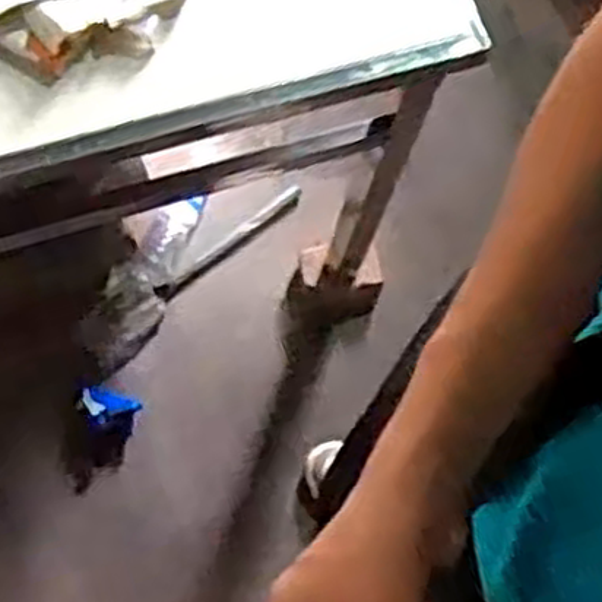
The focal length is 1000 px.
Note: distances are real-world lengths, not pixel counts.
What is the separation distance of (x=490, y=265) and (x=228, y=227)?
3.361 feet

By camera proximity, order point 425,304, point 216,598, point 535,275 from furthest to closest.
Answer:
point 425,304 → point 216,598 → point 535,275

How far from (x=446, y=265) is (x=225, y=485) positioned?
45.1 cm

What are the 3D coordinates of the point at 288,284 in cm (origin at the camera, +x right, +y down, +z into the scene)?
(-1.8, -2.4, 141.2)

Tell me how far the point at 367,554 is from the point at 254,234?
1.023 metres

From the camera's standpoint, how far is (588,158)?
40.3 cm

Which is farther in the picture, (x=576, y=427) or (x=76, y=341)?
(x=76, y=341)

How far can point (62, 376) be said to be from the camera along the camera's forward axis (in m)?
1.317

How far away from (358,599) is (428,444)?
0.071m

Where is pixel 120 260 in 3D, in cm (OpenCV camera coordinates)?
(-25.0, -5.6, 137.4)

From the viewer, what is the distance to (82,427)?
4.309 feet

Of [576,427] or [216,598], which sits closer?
[576,427]

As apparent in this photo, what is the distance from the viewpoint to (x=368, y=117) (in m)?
0.997

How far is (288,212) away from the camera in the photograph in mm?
1438

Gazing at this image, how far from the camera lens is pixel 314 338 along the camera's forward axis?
1.391 metres

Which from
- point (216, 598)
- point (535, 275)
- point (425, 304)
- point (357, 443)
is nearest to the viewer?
point (535, 275)

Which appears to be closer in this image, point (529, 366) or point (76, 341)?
point (529, 366)

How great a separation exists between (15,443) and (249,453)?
307 mm

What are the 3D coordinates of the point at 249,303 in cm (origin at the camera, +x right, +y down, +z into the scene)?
(-7.3, 0.2, 140.7)

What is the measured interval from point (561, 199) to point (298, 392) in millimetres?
996

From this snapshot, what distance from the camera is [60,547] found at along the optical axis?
1.259 metres

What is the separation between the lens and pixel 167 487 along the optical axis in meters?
1.314

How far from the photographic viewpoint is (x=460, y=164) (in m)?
1.473
